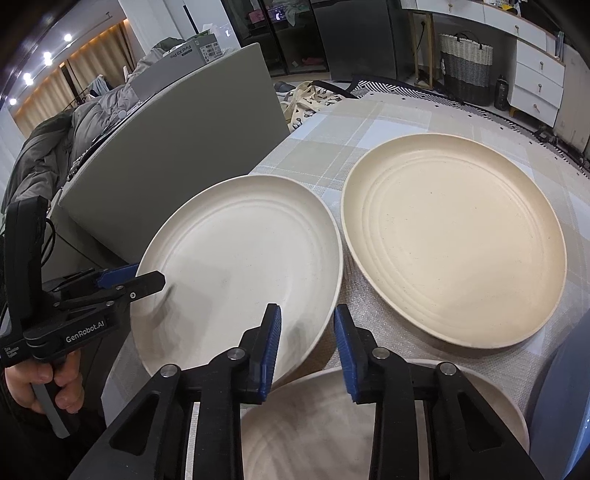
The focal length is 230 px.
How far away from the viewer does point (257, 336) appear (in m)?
0.09

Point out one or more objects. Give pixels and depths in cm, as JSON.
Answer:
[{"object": "desk", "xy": [369, 122], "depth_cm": 23.6}, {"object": "cream plate", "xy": [454, 244], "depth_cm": 13.5}]

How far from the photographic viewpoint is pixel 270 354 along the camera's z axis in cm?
8.4

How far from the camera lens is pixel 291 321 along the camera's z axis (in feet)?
0.45

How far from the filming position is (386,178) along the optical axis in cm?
18.0

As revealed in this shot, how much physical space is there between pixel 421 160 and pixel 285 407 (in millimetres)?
226

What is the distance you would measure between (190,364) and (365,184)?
193 millimetres

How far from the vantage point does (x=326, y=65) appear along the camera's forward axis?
1204 mm

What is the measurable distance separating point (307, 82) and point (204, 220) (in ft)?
3.38

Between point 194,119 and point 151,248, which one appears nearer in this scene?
point 151,248

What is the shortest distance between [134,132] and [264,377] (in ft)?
1.04

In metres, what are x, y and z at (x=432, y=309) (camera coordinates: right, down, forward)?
(0.077, 0.033, 0.118)

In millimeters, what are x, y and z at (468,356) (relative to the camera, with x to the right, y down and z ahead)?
(97, 60, 98)

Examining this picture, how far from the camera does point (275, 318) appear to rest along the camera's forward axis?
0.10 m

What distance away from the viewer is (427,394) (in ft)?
0.20

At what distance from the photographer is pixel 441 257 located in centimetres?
13.3

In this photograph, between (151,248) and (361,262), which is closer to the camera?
(361,262)

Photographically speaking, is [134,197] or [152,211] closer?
[134,197]
